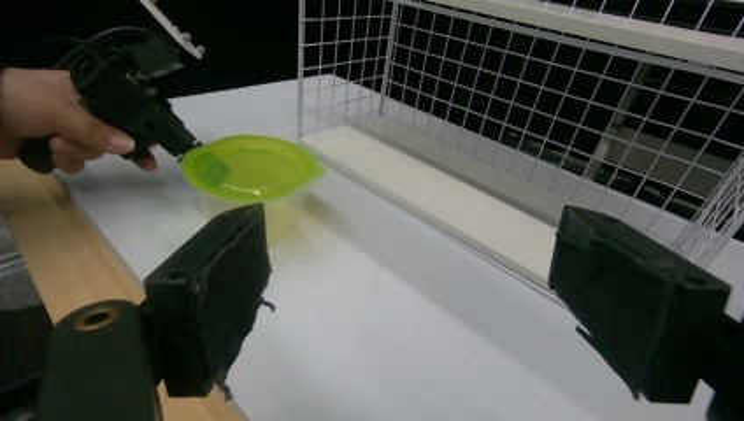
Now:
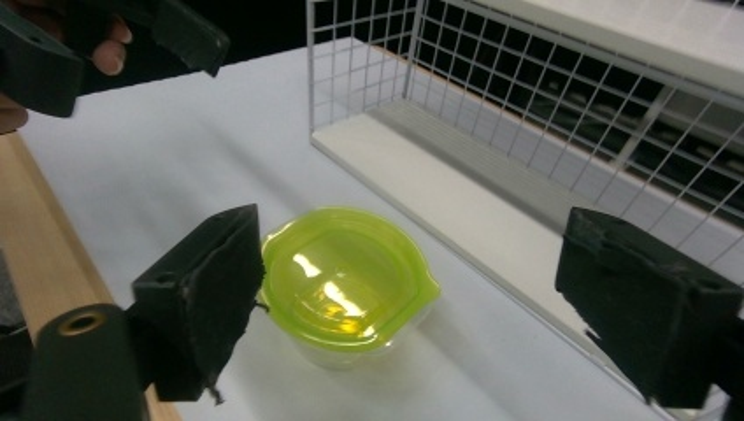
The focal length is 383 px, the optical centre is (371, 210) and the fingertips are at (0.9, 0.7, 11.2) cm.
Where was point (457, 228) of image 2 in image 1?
[433, 205]
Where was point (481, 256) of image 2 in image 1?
[457, 226]
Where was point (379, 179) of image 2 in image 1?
[362, 170]
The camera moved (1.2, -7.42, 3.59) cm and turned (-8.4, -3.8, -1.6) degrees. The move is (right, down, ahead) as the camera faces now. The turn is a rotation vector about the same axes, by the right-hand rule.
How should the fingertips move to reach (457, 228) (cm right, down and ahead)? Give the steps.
In image 1: (433, 205)
Lens distortion: small
Without the rotation = (433, 205) rotated by (8.4, 3.8, 1.6) degrees = (461, 150)
Parallax in y = 150 - 228 = -78 px
Pixels from centre = 150 - 210 = -60 px
Depth = (focal length · move down - pixels from centre · move ahead) / parallax = (383 · (-7.42) - (-60) · 3.59) / (-78) = (-2841.86 - (-215.4)) / (-78) = -2626.46 / (-78) = 33.7 cm
Right of the camera = (x - centre x) · depth / focal length = (457 - 371) · 33.7 / 383 = 7.6 cm
Down from the camera = (y - centre y) · depth / focal length = (228 - 210) · 33.7 / 383 = 1.6 cm
From the fingertips = (right, down, depth) - fingertips = (7.6, 1.6, 33.7) - (0.9, 0.7, 11.2) = (6.7, 0.9, 22.5) cm
Between the fingers? no
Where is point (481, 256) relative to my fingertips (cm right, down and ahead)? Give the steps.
In image 1: (457, 226)
Lens distortion: small
Without the rotation = (457, 226) rotated by (8.4, 3.8, 1.6) degrees = (485, 172)
Parallax in y = 172 - 256 = -84 px
Pixels from centre = 172 - 210 = -38 px
Depth = (focal length · move down - pixels from centre · move ahead) / parallax = (383 · (-7.42) - (-38) · 3.59) / (-84) = (-2841.86 - (-136.42)) / (-84) = -2705.44 / (-84) = 32.2 cm
Right of the camera ≈ 9.3 cm
Down from the camera ≈ 4.0 cm
From the fingertips = (right, down, depth) - fingertips = (9.3, 4.0, 32.2) - (0.9, 0.7, 11.2) = (8.4, 3.3, 21.0) cm
Between the fingers? no
